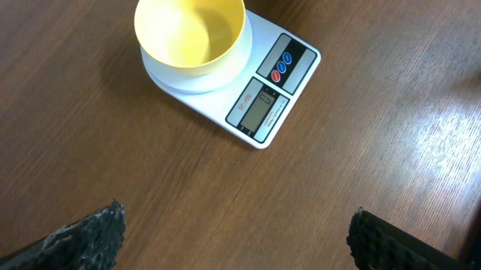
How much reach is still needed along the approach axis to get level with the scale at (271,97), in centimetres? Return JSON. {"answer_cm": 22.4}
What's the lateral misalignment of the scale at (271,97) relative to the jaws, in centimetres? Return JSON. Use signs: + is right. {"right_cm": 3.9}
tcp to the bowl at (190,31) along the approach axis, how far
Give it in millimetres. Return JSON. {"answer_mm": 256}
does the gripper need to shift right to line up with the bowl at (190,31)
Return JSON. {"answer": false}
